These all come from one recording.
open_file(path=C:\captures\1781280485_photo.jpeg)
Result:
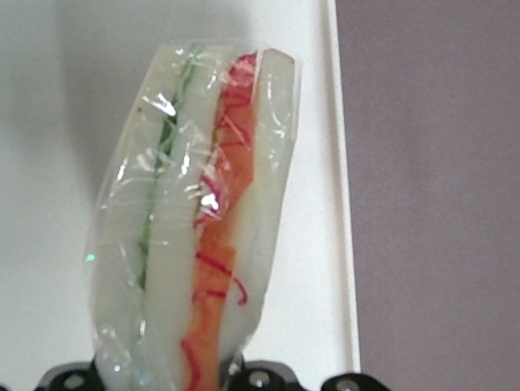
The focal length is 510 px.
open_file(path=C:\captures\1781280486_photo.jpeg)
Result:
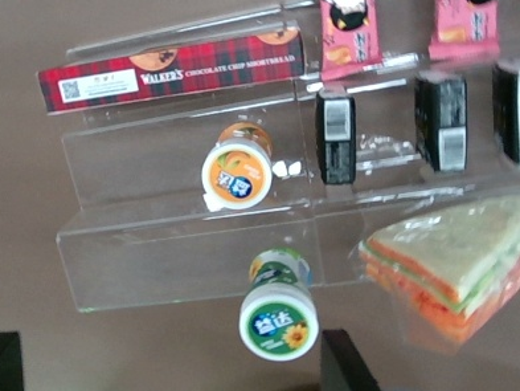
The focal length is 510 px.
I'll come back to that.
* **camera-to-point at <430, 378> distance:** 26 inches
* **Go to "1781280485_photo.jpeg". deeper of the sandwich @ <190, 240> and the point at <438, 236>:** the point at <438, 236>
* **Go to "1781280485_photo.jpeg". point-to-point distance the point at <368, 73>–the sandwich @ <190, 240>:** 6 inches
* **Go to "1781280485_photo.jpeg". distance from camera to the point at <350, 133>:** 10 inches
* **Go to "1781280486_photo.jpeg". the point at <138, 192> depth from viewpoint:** 23 inches
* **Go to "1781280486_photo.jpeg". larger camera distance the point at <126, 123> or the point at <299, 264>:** the point at <126, 123>
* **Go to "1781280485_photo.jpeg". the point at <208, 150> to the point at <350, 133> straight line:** 5 inches
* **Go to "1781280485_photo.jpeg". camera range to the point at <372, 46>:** 9 inches
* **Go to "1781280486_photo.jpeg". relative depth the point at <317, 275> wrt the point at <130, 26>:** -3 inches
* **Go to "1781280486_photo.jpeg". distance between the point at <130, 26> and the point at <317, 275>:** 13 inches
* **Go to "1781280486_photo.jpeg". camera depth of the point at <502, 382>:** 25 inches
